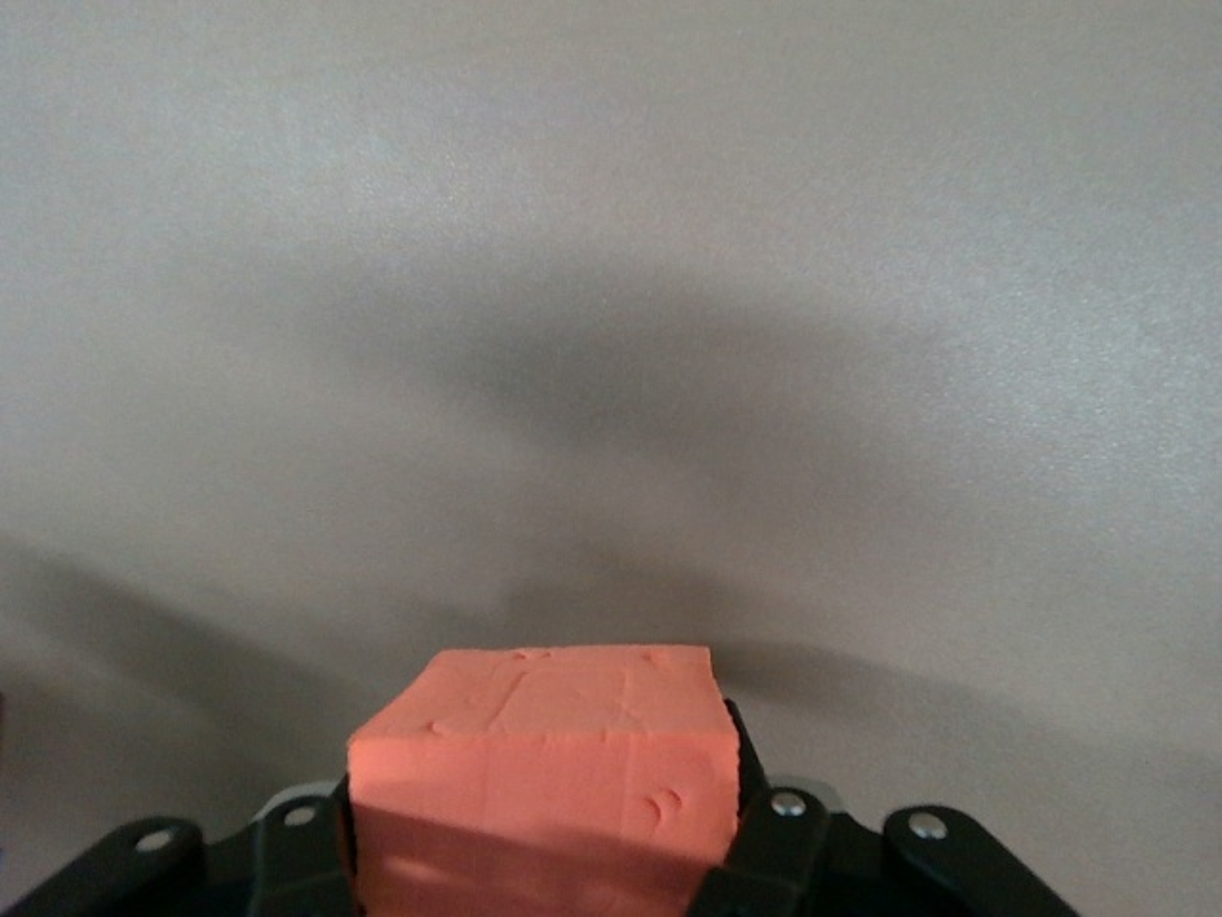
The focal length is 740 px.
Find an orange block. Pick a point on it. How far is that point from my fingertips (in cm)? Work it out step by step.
Where the fingertips would meet: pixel (567, 730), depth ≈ 16.4 cm
Orange block: pixel (531, 782), depth ≈ 11.2 cm
Forward = object depth − fingertip depth = 11.2 − 16.4 = -5.2 cm
Right of the fingertips ≈ -0.2 cm
Down from the fingertips ≈ -1.1 cm
Straight-line distance = √(forward² + right² + down²) = √((-5.2)² + (-0.2)² + (-1.1)²) = 5.3 cm
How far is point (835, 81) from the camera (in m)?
0.176
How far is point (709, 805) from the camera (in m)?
0.110
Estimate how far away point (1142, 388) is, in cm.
16.5
